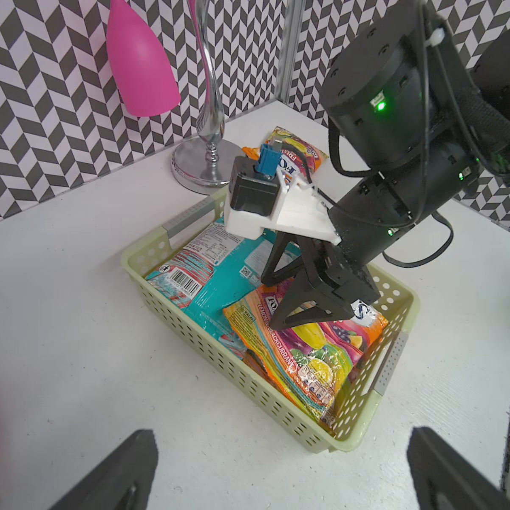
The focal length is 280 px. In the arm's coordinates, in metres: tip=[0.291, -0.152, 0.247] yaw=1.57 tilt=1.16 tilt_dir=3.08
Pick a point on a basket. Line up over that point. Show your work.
Basket: pixel (212, 352)
Spot straight below the gripper: (231, 488)
Offset right in the picture ≈ -0.030 m
Offset up in the picture ≈ 0.108 m
Picture right, in the arm's axes = (cos(yaw), sin(yaw)) = (cos(1.57), sin(1.57)) = (0.001, 1.000)
Picture up, in the arm's axes = (-sin(yaw), cos(yaw)) = (-1.000, 0.001)
Move = offset right * picture right + offset up * picture up = -0.030 * (0.001, 1.000) + 0.108 * (-1.000, 0.001) = (-0.108, -0.030) m
Target = tip + move = (0.291, -0.152) + (-0.108, -0.030) = (0.183, -0.182) m
Length of the move = sqrt((-0.108)^2 + (-0.030)^2) = 0.112 m
Lined up before moving (within 0.02 m)? 0.112 >= 0.02, so no
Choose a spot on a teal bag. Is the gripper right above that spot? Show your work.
Teal bag: pixel (224, 282)
Spot straight below the gripper: (231, 488)
Offset right in the picture ≈ -0.023 m
Offset up in the picture ≈ 0.180 m
Picture right, in the arm's axes = (cos(yaw), sin(yaw)) = (cos(1.57), sin(1.57)) = (0.001, 1.000)
Picture up, in the arm's axes = (-sin(yaw), cos(yaw)) = (-1.000, 0.001)
Move = offset right * picture right + offset up * picture up = -0.023 * (0.001, 1.000) + 0.180 * (-1.000, 0.001) = (-0.180, -0.023) m
Target = tip + move = (0.291, -0.152) + (-0.180, -0.023) = (0.111, -0.175) m
Length of the move = sqrt((-0.180)^2 + (-0.023)^2) = 0.181 m
Lined up (within 0.02 m)? 0.181 >= 0.02, so no
